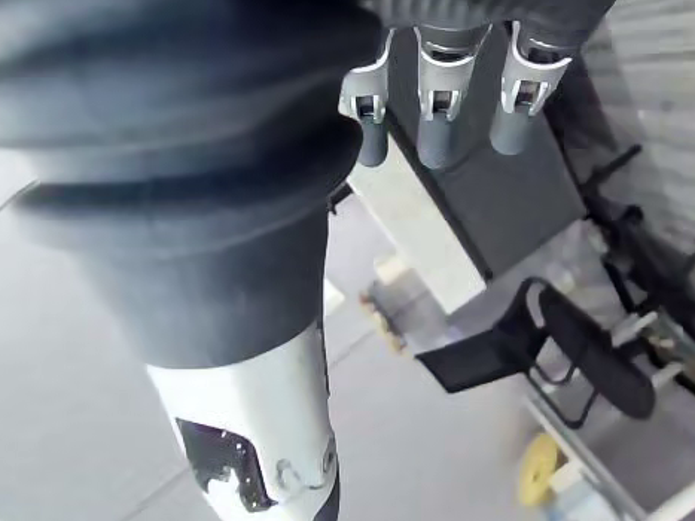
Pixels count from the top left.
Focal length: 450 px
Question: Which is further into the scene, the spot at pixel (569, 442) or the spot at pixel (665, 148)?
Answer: spot at pixel (569, 442)

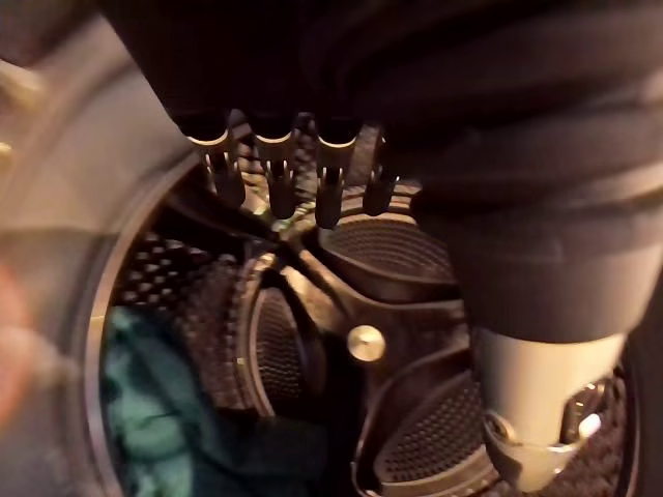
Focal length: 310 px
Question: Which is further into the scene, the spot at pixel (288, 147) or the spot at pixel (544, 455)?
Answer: spot at pixel (288, 147)

